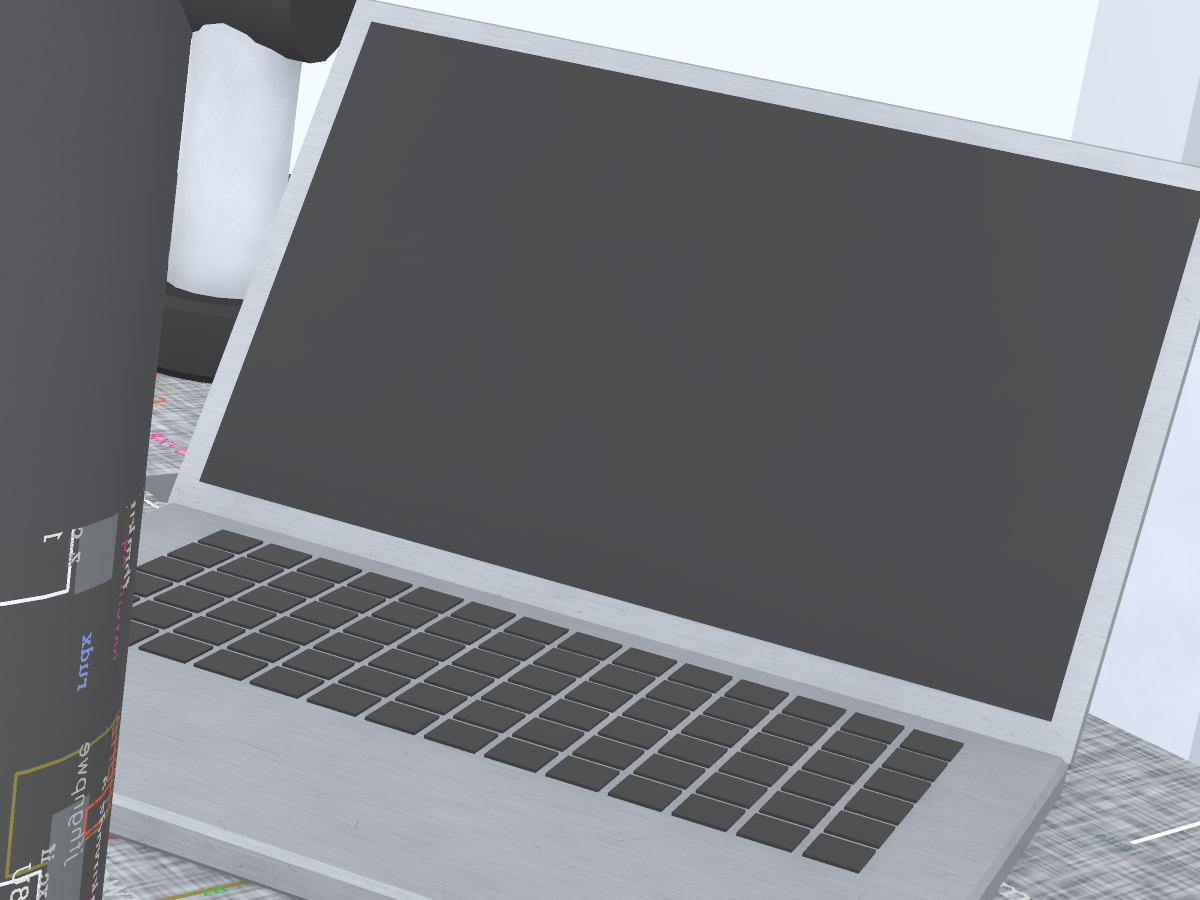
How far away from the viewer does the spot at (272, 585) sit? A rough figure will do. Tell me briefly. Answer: Estimated at 0.80 meters.
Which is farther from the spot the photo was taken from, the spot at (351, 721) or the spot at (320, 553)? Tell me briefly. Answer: The spot at (320, 553) is farther.
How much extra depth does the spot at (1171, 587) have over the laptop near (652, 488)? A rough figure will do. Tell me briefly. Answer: 1.80 meters farther.
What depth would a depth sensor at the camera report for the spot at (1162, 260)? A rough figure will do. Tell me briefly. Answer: About 0.80 meters.
